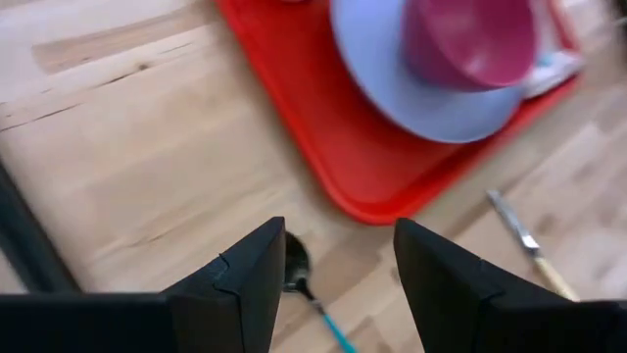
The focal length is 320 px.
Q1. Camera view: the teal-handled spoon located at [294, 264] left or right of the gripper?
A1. left

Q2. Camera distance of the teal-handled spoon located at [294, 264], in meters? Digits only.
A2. 0.283

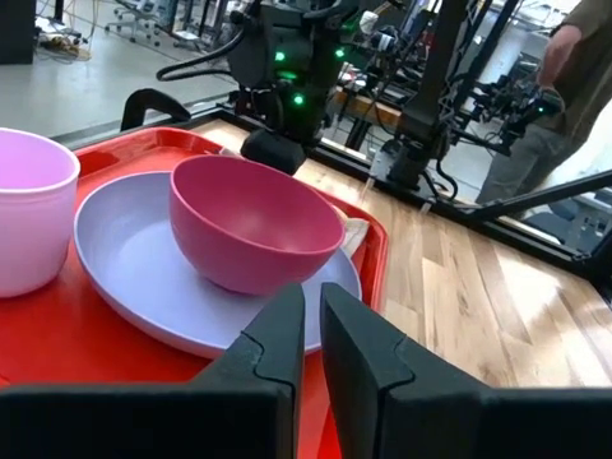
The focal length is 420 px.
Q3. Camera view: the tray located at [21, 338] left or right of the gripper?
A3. left

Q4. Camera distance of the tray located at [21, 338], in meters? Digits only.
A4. 0.261

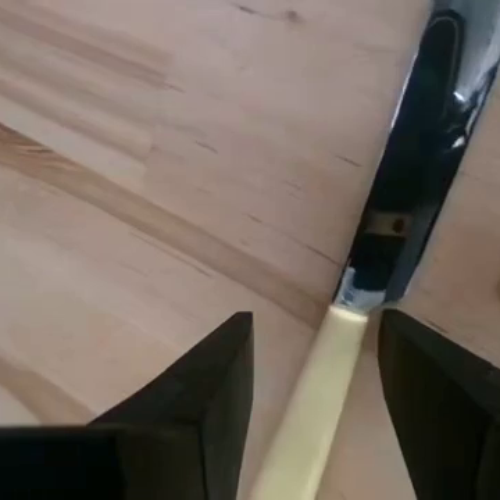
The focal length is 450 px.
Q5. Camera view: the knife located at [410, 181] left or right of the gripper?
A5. right

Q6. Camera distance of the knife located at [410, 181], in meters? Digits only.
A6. 0.086

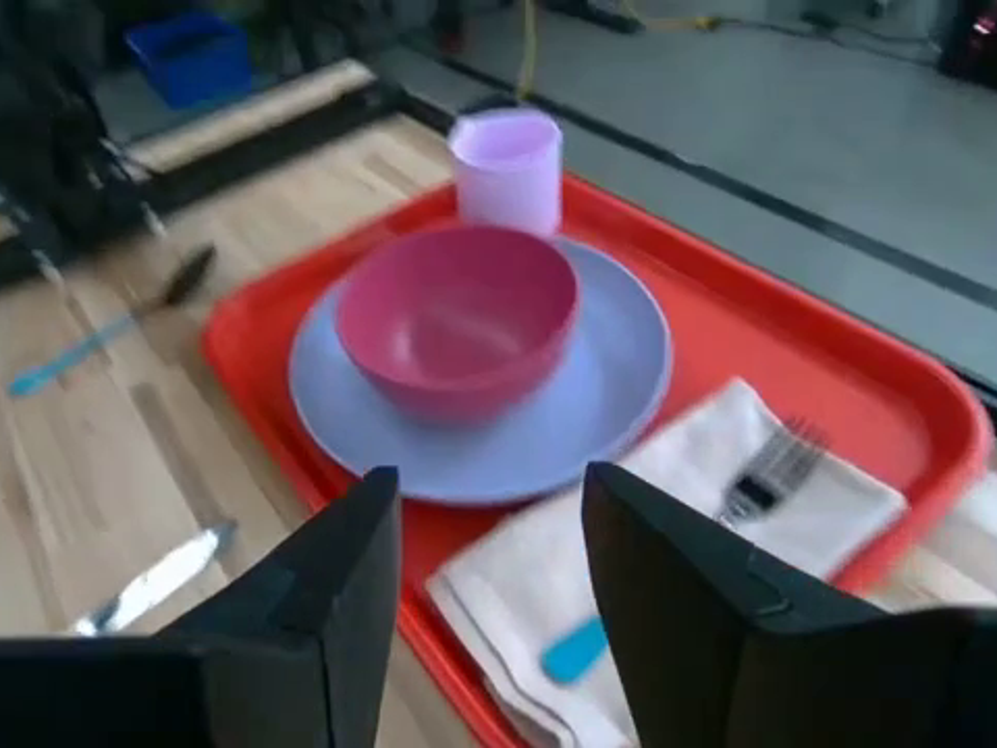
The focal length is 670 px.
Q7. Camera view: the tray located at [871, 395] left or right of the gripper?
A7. right

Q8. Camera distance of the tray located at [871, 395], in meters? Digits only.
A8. 0.422

